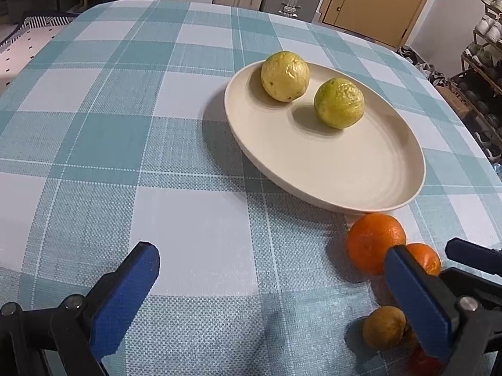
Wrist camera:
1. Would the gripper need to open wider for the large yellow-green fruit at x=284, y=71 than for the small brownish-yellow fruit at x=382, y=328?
Yes.
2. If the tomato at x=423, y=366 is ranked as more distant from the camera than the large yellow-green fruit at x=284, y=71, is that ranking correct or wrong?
Wrong.
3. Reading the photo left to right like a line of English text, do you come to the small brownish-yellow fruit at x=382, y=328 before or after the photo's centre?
After.
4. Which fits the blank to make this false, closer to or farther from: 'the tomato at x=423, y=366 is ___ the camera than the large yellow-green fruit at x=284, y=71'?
Farther from.
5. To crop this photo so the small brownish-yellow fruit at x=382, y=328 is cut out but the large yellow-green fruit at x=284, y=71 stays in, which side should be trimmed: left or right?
Right.
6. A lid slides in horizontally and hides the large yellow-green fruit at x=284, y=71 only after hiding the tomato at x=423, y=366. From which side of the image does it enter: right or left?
Right.
